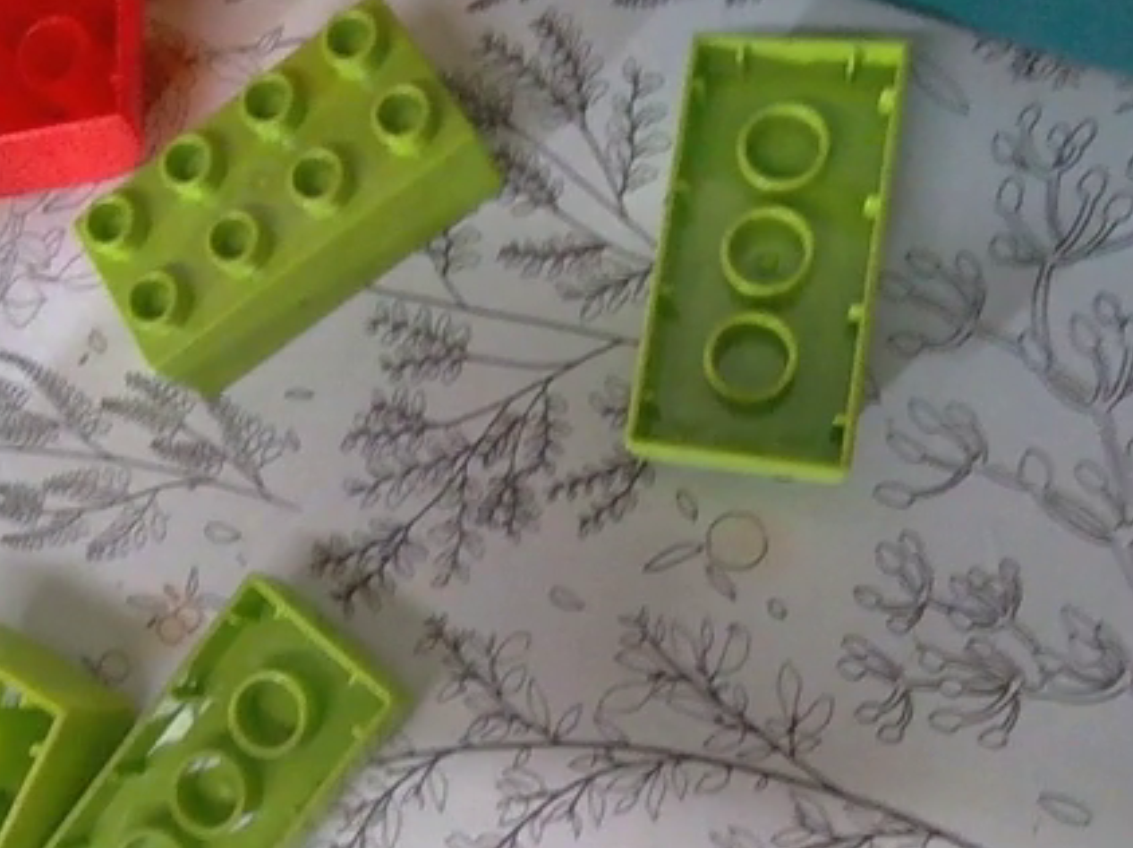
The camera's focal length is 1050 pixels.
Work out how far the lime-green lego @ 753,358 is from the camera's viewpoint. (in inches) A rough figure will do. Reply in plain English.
The lime-green lego @ 753,358 lies at roughly 6 inches from the camera.

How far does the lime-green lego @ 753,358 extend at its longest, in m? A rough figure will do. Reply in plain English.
Based on the photo, the length of the lime-green lego @ 753,358 is estimated at 0.06 meters.

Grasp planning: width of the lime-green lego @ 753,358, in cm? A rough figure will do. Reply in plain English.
A gripper closing on the lime-green lego @ 753,358 needs an opening of about 3 centimeters.

